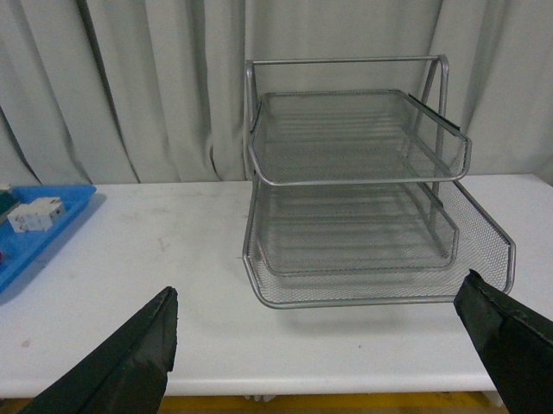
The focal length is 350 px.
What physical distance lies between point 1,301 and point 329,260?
46.2 centimetres

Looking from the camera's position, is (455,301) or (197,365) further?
(197,365)

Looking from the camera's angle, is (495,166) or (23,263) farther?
(495,166)

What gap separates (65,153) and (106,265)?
0.321m

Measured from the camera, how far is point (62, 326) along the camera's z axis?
0.427 metres

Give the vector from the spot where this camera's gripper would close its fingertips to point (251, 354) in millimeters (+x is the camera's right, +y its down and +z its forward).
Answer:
(-36, 139, 284)

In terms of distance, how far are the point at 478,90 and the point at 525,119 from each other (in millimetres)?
115

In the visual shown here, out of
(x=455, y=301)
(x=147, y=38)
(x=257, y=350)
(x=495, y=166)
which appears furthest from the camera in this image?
(x=495, y=166)

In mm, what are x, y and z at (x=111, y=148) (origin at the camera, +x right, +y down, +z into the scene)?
(-339, -128, 702)

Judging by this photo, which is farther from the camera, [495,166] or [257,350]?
[495,166]

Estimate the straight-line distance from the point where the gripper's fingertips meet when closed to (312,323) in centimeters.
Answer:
34.1

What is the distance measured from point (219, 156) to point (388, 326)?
0.458 metres

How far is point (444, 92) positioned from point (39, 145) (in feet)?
2.479

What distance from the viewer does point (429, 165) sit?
497 millimetres

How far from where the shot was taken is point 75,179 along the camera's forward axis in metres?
0.745

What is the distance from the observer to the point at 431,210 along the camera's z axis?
524 mm

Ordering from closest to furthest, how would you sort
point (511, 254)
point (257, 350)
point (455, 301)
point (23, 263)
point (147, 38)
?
point (455, 301) < point (511, 254) < point (257, 350) < point (23, 263) < point (147, 38)

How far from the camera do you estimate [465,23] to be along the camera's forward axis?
0.559 m

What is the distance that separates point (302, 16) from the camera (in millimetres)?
581

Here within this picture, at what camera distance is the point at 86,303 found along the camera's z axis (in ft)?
1.506

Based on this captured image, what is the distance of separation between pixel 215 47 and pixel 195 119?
0.137 m

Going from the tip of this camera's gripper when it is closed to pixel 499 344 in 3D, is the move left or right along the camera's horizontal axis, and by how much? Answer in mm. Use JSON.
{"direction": "right", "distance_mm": 47}

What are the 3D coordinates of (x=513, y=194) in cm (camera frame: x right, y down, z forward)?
(45.9, -3.2, 66.1)

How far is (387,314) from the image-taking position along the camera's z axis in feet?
1.396

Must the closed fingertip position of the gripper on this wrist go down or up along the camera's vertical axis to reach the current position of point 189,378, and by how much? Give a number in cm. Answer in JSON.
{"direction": "down", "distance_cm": 15.5}

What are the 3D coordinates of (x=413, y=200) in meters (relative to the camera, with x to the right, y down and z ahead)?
(0.246, -0.019, 0.618)

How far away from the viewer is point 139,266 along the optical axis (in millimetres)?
521
